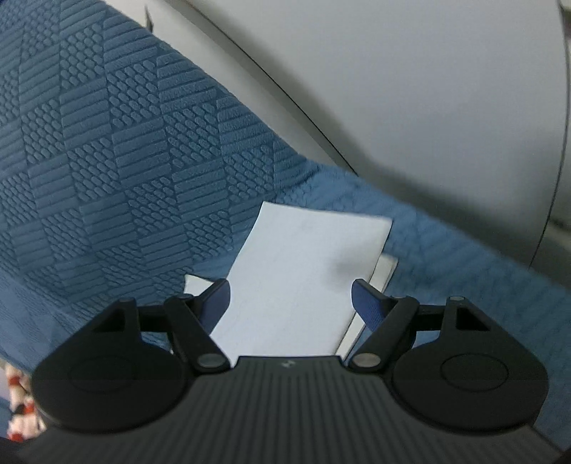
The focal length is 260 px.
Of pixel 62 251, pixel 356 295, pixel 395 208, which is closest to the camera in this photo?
pixel 356 295

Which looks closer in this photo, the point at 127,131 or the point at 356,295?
the point at 356,295

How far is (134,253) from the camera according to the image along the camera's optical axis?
311 mm

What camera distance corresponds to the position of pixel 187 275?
0.361 metres

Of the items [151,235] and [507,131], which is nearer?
[507,131]

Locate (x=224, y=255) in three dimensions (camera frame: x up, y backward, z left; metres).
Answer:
(-0.039, -0.356, 0.090)

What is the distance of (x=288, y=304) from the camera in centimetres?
25.0

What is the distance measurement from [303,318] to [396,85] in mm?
226

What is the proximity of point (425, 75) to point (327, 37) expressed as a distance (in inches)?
3.80

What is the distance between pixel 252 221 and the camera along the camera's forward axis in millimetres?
351

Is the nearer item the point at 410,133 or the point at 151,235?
the point at 410,133

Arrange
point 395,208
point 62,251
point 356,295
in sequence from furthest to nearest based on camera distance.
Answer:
1. point 62,251
2. point 395,208
3. point 356,295

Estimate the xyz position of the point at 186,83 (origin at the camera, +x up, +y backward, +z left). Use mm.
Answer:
(151, -243, 111)

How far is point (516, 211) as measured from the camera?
8.36 inches

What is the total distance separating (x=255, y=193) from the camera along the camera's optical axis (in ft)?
1.099

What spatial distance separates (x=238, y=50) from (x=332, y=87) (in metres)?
0.146

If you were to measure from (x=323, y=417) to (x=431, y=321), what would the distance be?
0.063 m

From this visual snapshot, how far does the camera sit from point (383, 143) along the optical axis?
12.57 inches

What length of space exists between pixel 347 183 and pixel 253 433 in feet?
0.876

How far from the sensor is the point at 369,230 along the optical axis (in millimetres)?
230

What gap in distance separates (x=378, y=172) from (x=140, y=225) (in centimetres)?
35.2

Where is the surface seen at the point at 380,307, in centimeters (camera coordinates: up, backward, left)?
(-3.4, -10.5, -3.7)

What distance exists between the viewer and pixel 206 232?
1.113 feet
